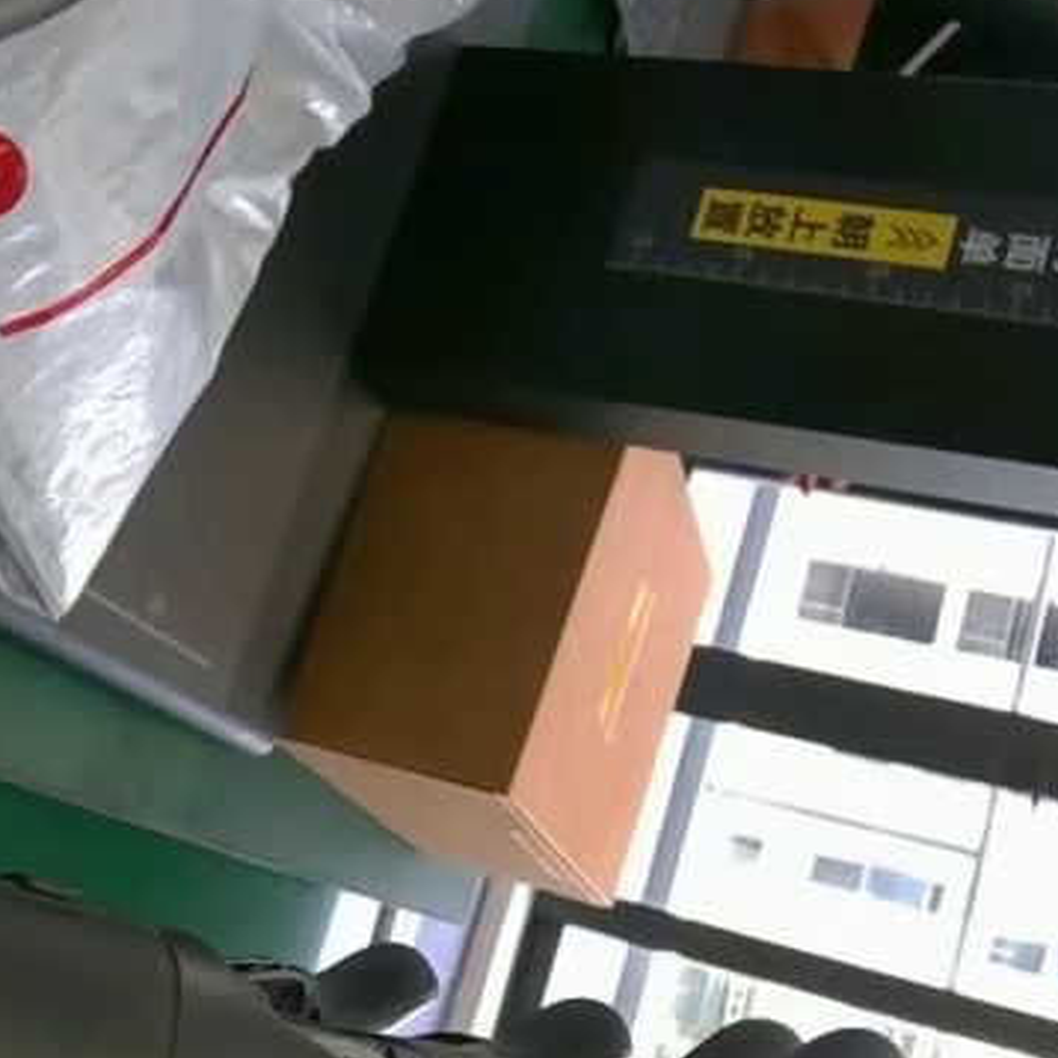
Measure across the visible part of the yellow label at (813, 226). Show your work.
True size ≈ 9.1 cm
Opposite edges: (696, 213), (952, 243)
Size in pixels = √((952 - 696)² + (243 - 213)²) = 258 px
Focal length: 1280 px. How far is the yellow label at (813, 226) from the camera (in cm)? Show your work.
Distance from the camera = focal length × true size / size in pixels = 1280 × 9.1 / 258 = 45.1 cm
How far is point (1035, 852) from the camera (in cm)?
229.4
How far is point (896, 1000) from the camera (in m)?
2.28
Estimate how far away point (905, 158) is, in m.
0.45
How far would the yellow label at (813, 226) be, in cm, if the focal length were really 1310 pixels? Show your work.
Distance from the camera = focal length × true size / size in pixels = 1310 × 9.1 / 258 = 46.2 cm
